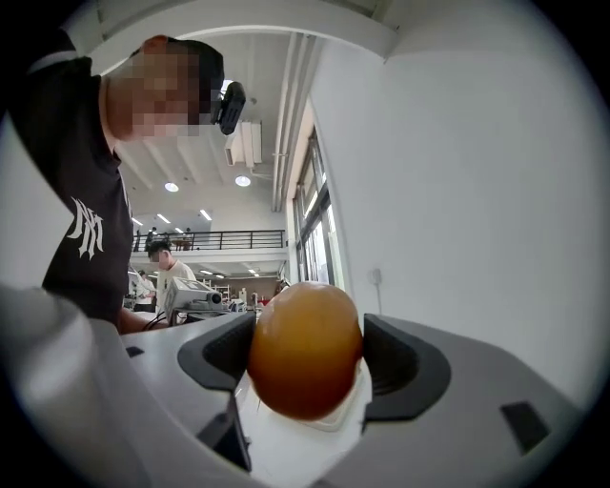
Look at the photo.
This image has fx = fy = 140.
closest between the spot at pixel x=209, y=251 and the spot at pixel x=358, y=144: The spot at pixel x=358, y=144.
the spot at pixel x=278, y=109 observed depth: 3.30m.
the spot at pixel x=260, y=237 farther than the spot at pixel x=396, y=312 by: 5.54m.
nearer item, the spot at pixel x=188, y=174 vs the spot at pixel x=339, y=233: The spot at pixel x=339, y=233.
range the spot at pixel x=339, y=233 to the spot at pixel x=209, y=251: 5.99m.
